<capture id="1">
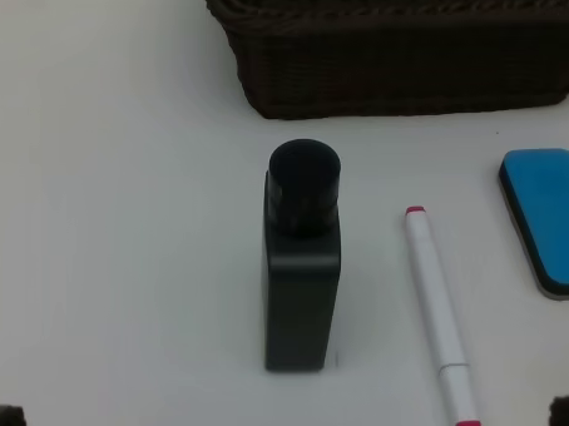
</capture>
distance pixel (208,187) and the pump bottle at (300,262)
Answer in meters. Roughly 0.179 meters.
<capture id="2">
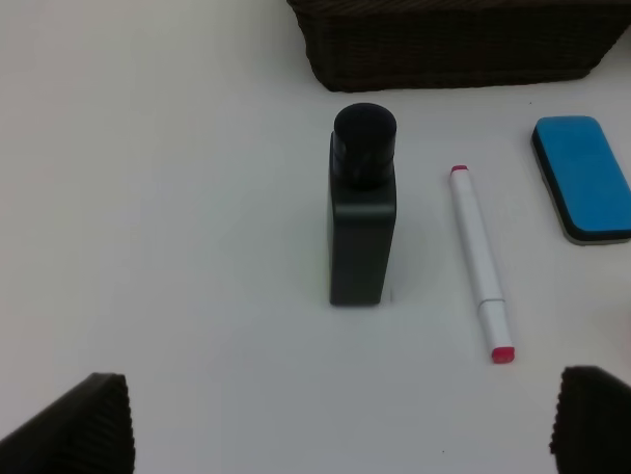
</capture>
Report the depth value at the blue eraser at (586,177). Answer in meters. Roughly 0.458 meters.
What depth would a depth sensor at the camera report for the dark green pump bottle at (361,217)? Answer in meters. Roughly 0.332 meters.
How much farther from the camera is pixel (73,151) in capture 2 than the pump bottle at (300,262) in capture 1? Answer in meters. 0.141 meters.
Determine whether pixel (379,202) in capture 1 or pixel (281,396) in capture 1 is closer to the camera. Pixel (281,396) in capture 1.
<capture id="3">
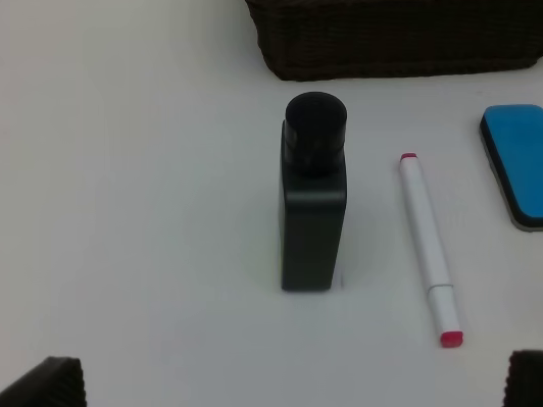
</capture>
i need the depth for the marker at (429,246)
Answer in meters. Roughly 0.420 meters.
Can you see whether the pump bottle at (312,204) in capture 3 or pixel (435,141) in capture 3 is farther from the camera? Pixel (435,141) in capture 3.
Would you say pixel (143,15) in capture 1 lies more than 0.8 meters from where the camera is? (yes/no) No.
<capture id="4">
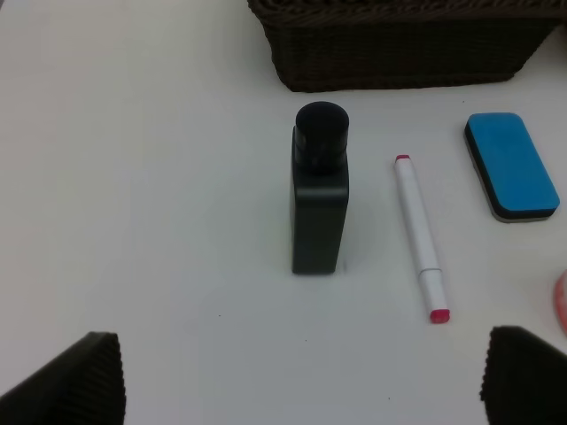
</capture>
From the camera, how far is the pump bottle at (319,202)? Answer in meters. Roughly 0.333 meters.
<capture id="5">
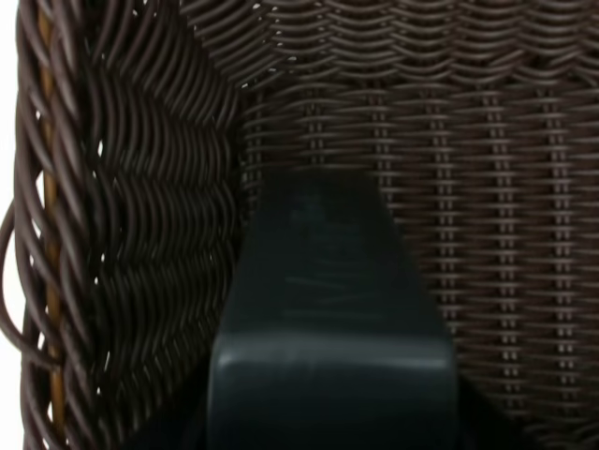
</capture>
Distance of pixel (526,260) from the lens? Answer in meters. Roughly 0.209 meters.
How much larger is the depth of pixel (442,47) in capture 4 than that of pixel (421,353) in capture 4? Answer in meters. Roughly 0.104 meters.
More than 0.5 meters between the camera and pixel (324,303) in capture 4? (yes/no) No.
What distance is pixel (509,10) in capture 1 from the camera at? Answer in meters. Roughly 0.477 meters.
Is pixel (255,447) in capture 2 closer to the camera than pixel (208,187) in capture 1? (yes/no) Yes.
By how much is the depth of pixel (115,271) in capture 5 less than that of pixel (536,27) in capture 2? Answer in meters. 0.334 meters.
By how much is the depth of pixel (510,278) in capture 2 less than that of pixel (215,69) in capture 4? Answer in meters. 0.122 meters.
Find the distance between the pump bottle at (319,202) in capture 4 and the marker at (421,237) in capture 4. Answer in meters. Roughly 0.124 meters.
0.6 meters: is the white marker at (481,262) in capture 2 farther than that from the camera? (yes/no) No.
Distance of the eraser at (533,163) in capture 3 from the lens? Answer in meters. Roughly 0.461 meters.
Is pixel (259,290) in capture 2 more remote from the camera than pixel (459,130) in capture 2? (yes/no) No.
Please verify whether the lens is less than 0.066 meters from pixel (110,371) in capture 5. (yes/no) No.
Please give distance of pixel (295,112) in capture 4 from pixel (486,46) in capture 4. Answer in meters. Roughly 0.182 meters.
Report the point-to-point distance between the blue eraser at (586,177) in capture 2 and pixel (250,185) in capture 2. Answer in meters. Roughly 0.246 meters.
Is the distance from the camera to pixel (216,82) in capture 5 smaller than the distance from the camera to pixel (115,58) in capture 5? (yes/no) No.
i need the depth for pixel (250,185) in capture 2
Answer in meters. Roughly 0.472 meters.
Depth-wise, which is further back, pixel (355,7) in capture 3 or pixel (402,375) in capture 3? Pixel (355,7) in capture 3.
